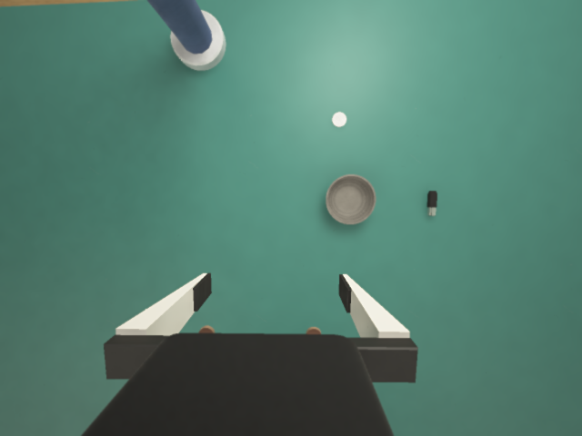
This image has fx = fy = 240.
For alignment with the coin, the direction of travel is right.
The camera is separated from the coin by 44.3 cm.
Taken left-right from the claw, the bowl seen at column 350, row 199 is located 11.8 cm to the right.
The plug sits 40.8 cm from the gripper's fingertips.
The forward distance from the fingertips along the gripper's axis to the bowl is 31.7 cm.
